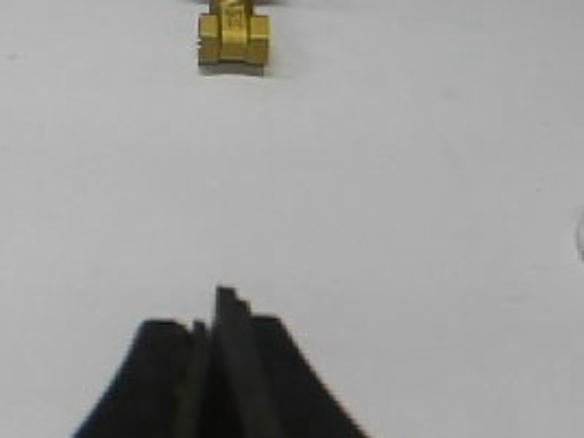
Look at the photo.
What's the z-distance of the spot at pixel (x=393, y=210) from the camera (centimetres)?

45.9 centimetres

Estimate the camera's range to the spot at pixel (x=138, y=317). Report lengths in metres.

0.404 metres

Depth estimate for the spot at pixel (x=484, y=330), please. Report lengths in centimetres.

42.2 centimetres

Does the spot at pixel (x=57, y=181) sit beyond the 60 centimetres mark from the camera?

Nope

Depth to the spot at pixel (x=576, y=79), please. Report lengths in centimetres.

53.2 centimetres

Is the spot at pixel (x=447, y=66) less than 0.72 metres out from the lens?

Yep

